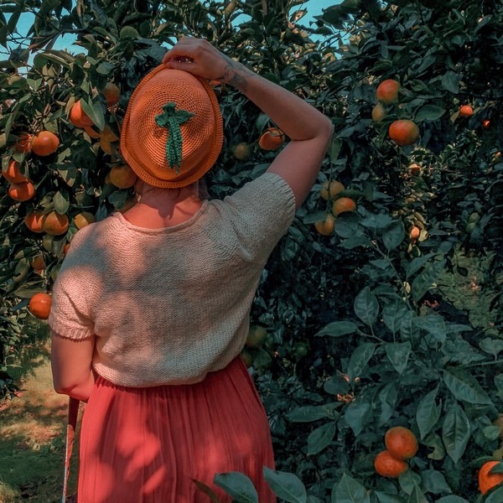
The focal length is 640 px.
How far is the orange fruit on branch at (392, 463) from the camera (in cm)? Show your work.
Edge pixels: (375, 456), (403, 473)
Physical size ~ 6.9 cm
Size in pixels = sqrt((403 - 375)**2 + (473 - 456)**2) = 33 px
Depth = focal length * physical size / size in pixels = 640 * 6.9 / 33 = 133.8 cm
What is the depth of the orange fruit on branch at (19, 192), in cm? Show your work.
Edge pixels: (7, 191), (34, 191)
Physical size ~ 7.2 cm
Size in pixels = 34 - 7 = 27 px
Depth = focal length * physical size / size in pixels = 640 * 7.2 / 27 = 170.7 cm
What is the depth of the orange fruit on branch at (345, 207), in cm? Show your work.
Edge pixels: (332, 210), (355, 203)
Physical size ~ 6.6 cm
Size in pixels = sqrt((355 - 332)**2 + (210 - 203)**2) = 24 px
Depth = focal length * physical size / size in pixels = 640 * 6.6 / 24 = 176.0 cm
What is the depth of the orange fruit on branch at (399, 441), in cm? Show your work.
Edge pixels: (401, 426), (401, 459)
Physical size ~ 7.1 cm
Size in pixels = 459 - 426 = 33 px
Depth = focal length * physical size / size in pixels = 640 * 7.1 / 33 = 137.7 cm
